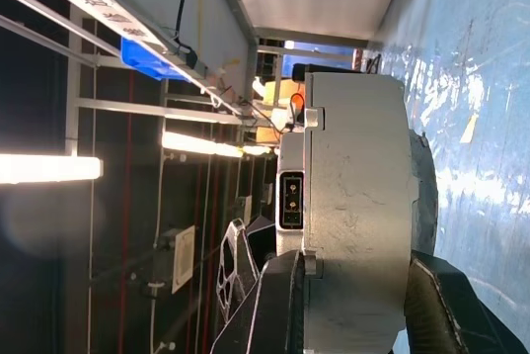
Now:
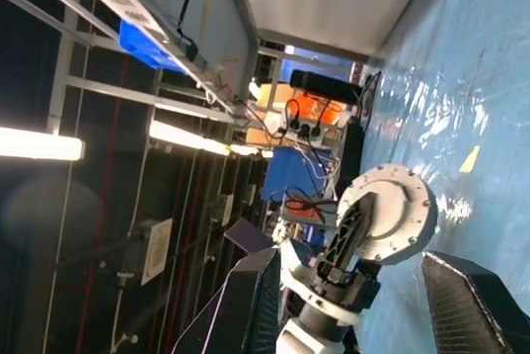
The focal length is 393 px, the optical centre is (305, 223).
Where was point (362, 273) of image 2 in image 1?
moved
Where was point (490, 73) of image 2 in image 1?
[480, 41]
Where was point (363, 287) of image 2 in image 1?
moved
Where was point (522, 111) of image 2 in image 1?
[512, 74]
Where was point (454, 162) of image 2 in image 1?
[455, 134]
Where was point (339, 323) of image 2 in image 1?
moved
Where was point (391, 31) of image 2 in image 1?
[386, 12]
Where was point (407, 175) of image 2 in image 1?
moved
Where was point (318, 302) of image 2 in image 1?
moved
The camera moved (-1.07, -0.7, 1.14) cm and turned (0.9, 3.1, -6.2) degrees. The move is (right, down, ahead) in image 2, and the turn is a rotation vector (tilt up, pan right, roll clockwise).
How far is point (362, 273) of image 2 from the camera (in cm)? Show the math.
In image 1: it moved, so can't triangulate
Depth by eye ≈ 33.5 cm
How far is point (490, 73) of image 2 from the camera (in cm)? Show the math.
In image 1: (480, 41)
Lens distortion: small
With the camera's turn undone = (480, 41) rotated by (-0.9, -3.1, 6.2) degrees = (472, 71)
Shift in x = 472 - 490 = -18 px
Pixels from centre = 472 - 305 = 167 px
Depth = (focal length × move right - pixels from centre × move ahead) / shift = (393 × (-1.07) - 167 × 1.14) / (-18) = (-420.51 - 190.38) / (-18) = -610.89 / (-18) = 33.9 cm
